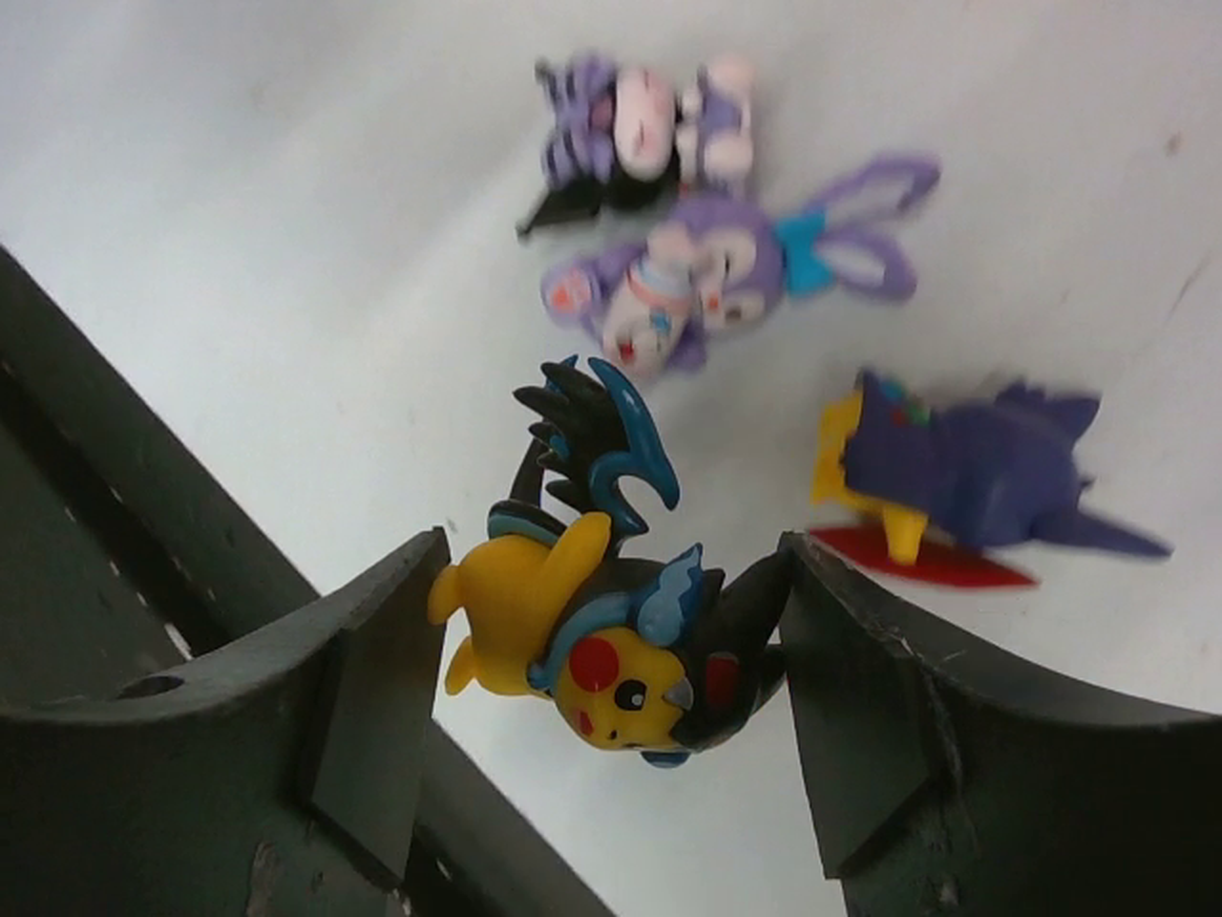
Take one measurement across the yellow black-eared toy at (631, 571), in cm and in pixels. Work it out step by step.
Physical span ≈ 5.4 cm
Edges: (492, 512), (773, 632)
Span in the image = √((773 - 492)² + (632 - 512)²) = 306 px
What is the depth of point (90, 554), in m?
0.23
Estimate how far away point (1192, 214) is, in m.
0.19
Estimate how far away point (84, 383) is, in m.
0.25
